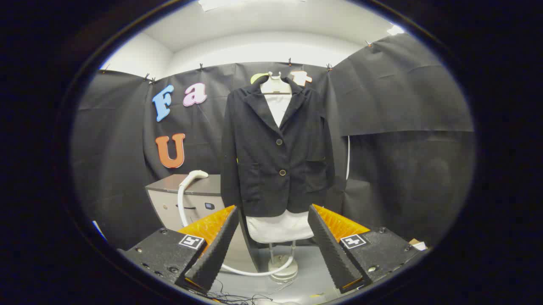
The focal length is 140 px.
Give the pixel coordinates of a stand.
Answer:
(284,271)

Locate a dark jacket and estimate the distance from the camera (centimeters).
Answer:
[277, 153], 49.8 centimeters

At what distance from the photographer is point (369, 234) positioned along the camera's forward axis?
64mm

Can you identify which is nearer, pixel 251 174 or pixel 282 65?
pixel 251 174

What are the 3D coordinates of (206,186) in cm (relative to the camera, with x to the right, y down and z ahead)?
(-33.4, 17.9, 58.5)

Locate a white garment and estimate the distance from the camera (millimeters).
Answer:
[280, 227], 493 millimeters

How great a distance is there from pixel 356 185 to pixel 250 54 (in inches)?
63.13

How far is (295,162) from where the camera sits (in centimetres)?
51.3

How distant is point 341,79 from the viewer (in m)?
0.880

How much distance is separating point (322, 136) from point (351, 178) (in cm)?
74.1

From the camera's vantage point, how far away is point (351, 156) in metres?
1.025

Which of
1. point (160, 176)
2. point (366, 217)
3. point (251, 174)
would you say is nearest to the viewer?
point (251, 174)

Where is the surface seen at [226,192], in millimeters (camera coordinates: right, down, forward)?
(-184, 164, 477)

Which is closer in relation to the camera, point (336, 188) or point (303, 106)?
point (303, 106)

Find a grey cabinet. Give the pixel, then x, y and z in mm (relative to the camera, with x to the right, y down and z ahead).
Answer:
(187, 199), at (-396, 234, 487)

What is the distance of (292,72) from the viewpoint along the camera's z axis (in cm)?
99.6

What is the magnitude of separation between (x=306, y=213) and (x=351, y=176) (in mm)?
737

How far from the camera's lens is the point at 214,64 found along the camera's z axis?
2.754 feet

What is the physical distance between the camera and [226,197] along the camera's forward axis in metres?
0.477

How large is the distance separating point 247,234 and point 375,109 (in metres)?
1.084

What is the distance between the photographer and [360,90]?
699mm
